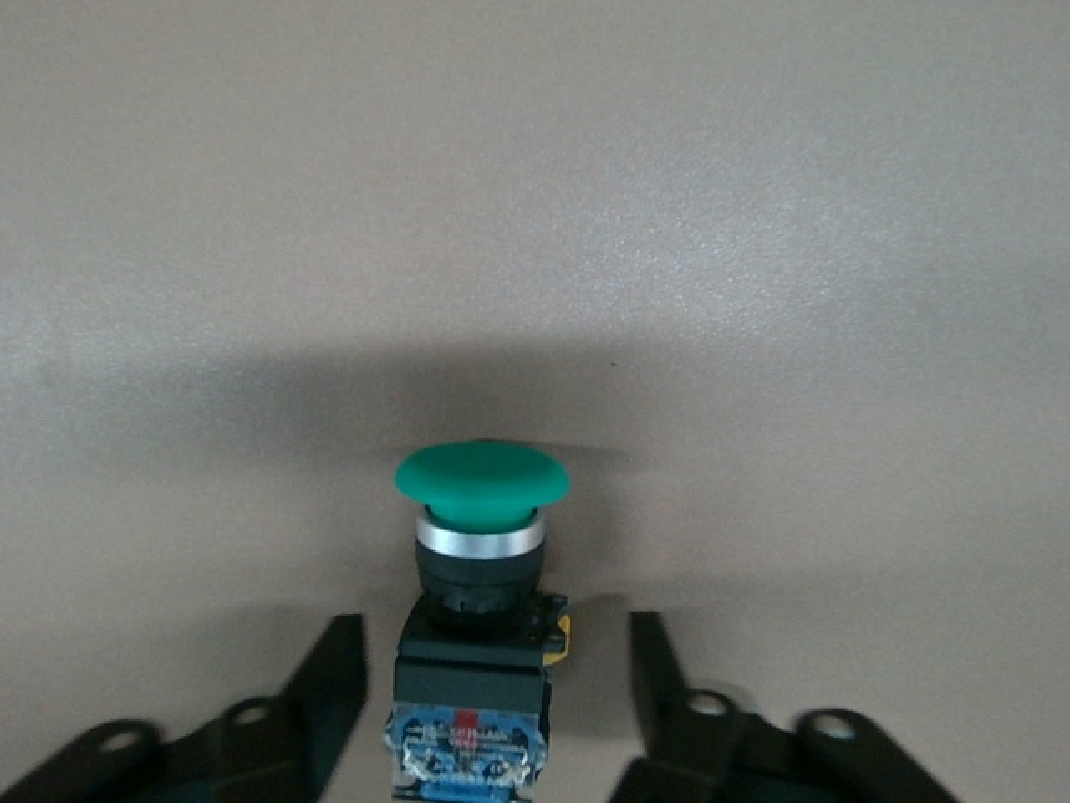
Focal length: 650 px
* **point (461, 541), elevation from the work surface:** 2.2 centimetres.
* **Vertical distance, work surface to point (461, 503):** 2.2 centimetres.
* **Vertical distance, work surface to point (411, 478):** 1.8 centimetres.
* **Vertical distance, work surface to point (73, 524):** 0.0 centimetres.
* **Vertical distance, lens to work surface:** 15.7 centimetres.
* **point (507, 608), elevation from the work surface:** 1.9 centimetres.
